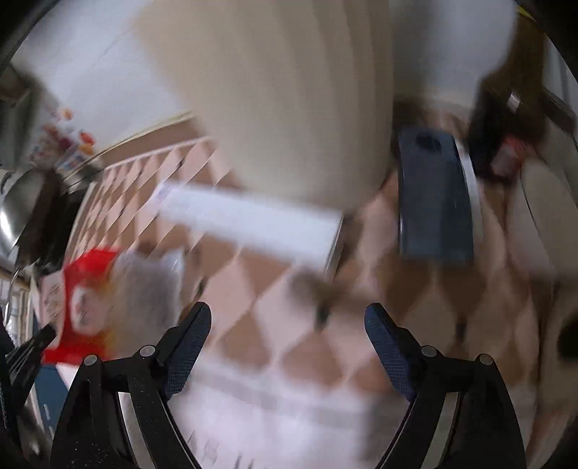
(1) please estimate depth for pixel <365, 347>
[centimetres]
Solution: 17.6 centimetres
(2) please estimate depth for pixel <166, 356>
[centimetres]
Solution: 6.5 centimetres
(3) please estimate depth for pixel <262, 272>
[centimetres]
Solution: 22.5 centimetres
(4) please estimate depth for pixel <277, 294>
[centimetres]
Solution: 21.3 centimetres
